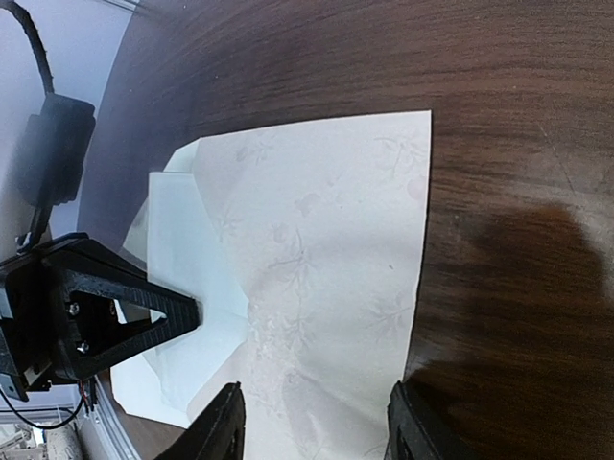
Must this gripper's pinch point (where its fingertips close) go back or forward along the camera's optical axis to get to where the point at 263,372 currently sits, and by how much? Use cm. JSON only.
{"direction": "forward", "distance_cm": 4.2}

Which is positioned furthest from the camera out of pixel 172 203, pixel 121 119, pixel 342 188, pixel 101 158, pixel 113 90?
pixel 113 90

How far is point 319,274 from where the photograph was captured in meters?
0.120

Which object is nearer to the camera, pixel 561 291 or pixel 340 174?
pixel 561 291

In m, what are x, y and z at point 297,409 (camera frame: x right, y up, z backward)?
(-0.006, -0.075, -0.120)

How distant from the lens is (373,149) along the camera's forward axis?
110mm

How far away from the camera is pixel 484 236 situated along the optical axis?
0.272 ft

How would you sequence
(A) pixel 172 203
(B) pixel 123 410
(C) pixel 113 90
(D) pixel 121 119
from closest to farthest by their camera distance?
1. (A) pixel 172 203
2. (B) pixel 123 410
3. (D) pixel 121 119
4. (C) pixel 113 90

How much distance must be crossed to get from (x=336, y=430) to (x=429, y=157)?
0.103 metres

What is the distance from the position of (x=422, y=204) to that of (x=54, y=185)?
6.31 inches

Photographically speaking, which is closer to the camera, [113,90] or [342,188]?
[342,188]

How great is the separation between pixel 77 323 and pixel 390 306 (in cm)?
14.2

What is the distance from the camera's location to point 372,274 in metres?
0.106

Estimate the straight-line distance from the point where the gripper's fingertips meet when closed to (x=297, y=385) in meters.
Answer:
0.031

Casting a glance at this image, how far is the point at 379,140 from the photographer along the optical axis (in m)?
0.109

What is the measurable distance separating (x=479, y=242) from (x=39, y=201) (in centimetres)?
17.7

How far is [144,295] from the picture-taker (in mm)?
136

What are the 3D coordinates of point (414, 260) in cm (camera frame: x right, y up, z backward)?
(3.2, -1.0, -9.6)

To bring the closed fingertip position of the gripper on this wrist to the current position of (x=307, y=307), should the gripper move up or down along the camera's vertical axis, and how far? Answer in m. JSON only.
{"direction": "up", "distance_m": 0.024}

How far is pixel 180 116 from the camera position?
0.738ft

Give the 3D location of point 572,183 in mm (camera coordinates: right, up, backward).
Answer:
(69, 12, -67)

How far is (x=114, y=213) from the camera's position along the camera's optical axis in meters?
0.325

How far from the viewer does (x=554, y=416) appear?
6.1cm

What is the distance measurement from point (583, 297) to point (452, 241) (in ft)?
0.138

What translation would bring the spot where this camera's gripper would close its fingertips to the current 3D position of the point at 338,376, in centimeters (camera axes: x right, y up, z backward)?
(0.8, 0.1, -1.7)

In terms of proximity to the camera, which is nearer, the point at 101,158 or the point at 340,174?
the point at 340,174

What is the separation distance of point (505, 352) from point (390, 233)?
0.168 ft
